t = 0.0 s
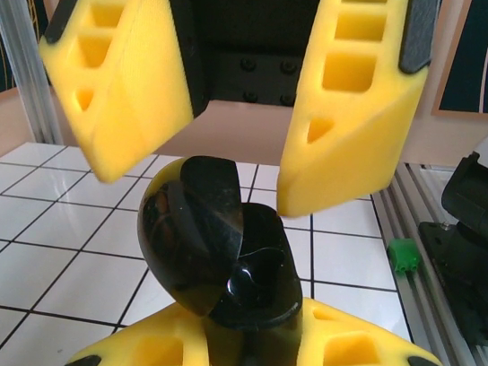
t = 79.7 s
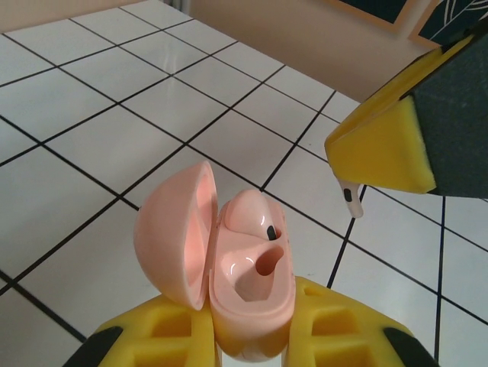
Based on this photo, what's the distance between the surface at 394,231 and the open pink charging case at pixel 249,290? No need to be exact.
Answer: 0.31 m
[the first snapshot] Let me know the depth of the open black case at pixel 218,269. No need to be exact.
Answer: 0.06 m
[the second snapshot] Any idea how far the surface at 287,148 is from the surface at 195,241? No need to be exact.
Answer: 0.32 m
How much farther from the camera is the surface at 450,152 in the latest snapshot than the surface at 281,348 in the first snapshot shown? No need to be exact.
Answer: 0.03 m
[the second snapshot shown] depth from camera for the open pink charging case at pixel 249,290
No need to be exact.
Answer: 0.07 m
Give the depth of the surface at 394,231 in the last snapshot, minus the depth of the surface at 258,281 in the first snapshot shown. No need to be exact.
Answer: 0.25 m
